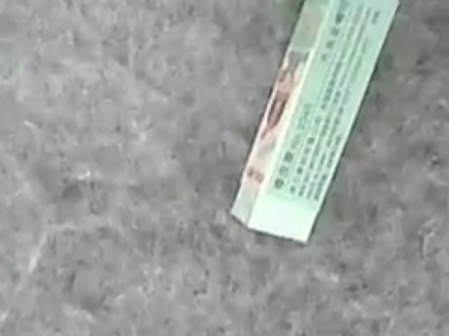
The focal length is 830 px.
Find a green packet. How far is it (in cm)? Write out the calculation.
Location: (316, 106)
Opposite edges: (272, 91), (353, 122)
Span in the image = sqrt((353 - 272)^2 + (122 - 91)^2) = 87 px
Real span ≈ 2.1 cm
Depth = focal length * real span / span in the image = 830 * 2.1 / 87 = 20.0 cm
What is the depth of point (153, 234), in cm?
21.7
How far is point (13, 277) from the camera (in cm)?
22.1
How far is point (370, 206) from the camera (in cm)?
21.4
